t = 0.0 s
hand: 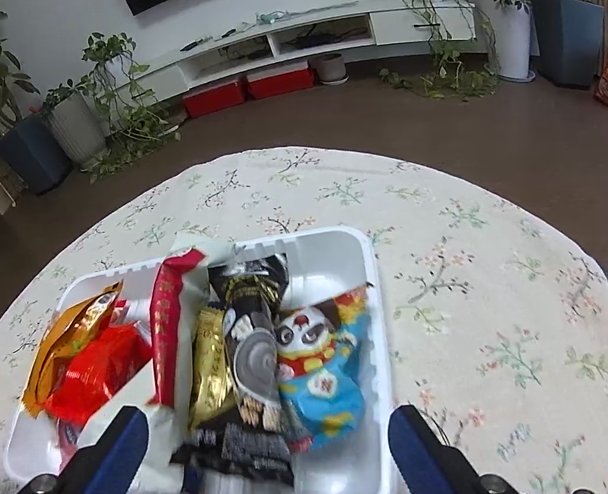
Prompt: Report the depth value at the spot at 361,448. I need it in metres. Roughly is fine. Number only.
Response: 0.16

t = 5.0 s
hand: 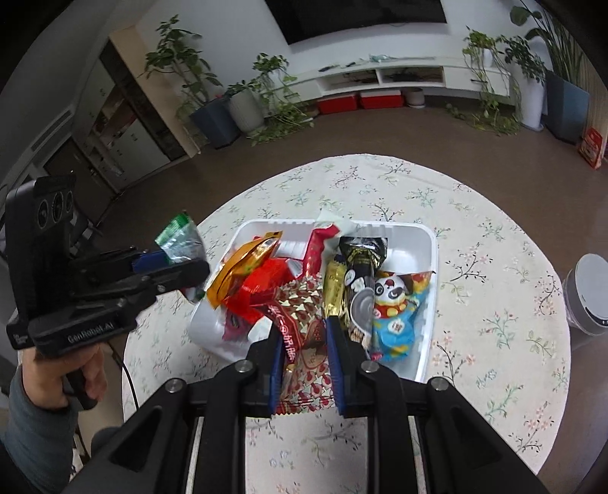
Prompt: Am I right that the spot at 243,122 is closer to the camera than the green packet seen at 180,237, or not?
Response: No

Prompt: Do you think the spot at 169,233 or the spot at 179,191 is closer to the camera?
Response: spot at 169,233

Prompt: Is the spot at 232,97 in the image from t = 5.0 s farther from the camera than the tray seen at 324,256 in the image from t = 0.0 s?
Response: Yes

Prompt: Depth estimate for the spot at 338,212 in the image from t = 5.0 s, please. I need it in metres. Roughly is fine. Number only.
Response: 0.33

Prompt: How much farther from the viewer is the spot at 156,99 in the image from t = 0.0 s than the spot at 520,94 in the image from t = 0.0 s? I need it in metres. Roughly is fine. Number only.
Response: 0.28

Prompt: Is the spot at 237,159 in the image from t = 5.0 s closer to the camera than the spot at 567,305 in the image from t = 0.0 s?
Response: No

